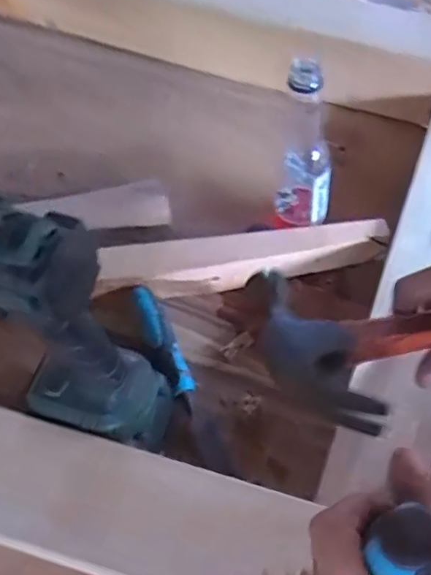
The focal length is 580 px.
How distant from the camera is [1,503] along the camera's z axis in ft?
1.429

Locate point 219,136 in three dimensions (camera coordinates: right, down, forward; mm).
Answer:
(11, -189, 817)

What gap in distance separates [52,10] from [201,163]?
0.329 metres

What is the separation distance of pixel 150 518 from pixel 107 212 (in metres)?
0.381

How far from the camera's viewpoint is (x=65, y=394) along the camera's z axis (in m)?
0.460

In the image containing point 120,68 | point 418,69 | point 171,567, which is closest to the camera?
point 171,567

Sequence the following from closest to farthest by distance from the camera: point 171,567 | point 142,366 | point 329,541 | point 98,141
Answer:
point 329,541, point 171,567, point 142,366, point 98,141

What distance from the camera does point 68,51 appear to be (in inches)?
36.45

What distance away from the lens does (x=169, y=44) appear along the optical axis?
2.917ft

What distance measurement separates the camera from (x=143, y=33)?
897mm

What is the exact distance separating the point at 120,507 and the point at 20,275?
0.620 feet

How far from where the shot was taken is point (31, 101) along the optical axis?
34.51 inches

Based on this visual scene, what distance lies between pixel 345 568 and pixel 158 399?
1.031ft

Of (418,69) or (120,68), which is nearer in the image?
(418,69)

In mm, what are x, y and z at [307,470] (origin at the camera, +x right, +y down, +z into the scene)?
(81, 163, 496)

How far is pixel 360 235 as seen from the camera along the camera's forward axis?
2.045 feet

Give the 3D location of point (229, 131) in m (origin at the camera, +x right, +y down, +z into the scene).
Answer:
(0.024, -0.198, 0.823)

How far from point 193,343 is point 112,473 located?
0.656 ft

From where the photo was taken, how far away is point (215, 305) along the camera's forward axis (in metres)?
0.641

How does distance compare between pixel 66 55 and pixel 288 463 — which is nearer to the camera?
pixel 288 463

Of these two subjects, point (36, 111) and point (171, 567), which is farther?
point (36, 111)

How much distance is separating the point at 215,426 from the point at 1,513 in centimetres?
19.6

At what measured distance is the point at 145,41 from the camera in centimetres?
90.4
